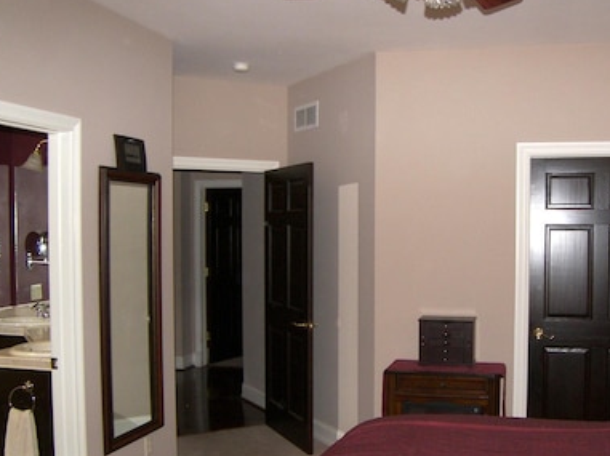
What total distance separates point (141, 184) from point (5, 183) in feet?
5.68

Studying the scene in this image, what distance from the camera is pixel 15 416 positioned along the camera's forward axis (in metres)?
3.66

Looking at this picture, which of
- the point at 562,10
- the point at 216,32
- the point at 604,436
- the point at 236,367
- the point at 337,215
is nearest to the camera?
the point at 604,436

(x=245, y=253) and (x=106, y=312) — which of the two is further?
(x=245, y=253)

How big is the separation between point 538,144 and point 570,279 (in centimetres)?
87

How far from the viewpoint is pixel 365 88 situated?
4569 millimetres

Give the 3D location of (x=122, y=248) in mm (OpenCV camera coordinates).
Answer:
(-995, 120, 3944)

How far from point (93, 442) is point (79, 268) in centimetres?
91

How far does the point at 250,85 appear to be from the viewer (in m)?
5.42

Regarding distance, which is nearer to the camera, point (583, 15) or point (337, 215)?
point (583, 15)

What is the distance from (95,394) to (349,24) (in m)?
2.42

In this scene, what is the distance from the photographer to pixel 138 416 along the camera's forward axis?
13.3ft

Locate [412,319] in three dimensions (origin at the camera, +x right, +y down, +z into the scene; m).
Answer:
(0.70, 0.59, 4.40)

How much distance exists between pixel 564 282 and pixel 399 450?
2267mm

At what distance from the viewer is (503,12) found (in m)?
3.56

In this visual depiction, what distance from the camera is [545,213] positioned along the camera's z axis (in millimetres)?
4211

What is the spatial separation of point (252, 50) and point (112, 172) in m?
1.28

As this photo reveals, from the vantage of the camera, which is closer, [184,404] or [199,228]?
[184,404]

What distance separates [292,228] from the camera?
496 centimetres

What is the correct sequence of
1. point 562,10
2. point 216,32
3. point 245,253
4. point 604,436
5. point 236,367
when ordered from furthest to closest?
point 236,367
point 245,253
point 216,32
point 562,10
point 604,436

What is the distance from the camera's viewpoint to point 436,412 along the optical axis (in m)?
4.01

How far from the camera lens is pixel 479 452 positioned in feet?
7.54

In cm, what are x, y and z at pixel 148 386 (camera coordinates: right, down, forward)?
(-91, 94, 415)
